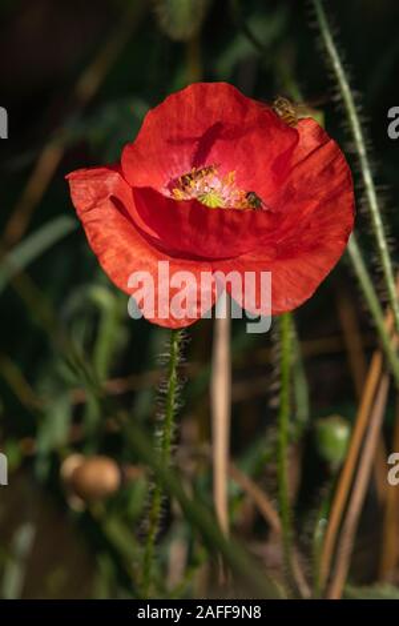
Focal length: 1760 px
(1) Ignore everything else; how wide is the red poppy flower? Tell me briefly.
Solution: Close to 6.7 centimetres.
(2) Report the point-to-point distance between the hairy flower stem at pixel x=285, y=436 and the red poppy flower at pixel x=220, y=200. Answer in a sentence.
Solution: The distance is about 7.8 centimetres.
(3) Please work out how wide the hairy flower stem at pixel x=285, y=436 is. Tell me briefly.
Solution: Maybe 0.2 centimetres.
(4) depth from camera for the red poppy flower
Answer in a sentence.
Solution: The red poppy flower sits about 44.4 centimetres away.
(5) How long is the green seed pod at pixel x=333, y=438 physically? Tell me briefly.
Solution: Roughly 1.5 centimetres.
(6) Looking at the green seed pod at pixel x=333, y=438, how wide is it? Tell me briefly.
Solution: Around 1.0 centimetres across.
(7) Q: distance between the green seed pod at pixel x=333, y=438 and the poppy petal at pixel x=136, y=251? Tell me briefly.
Solution: 13.2 centimetres
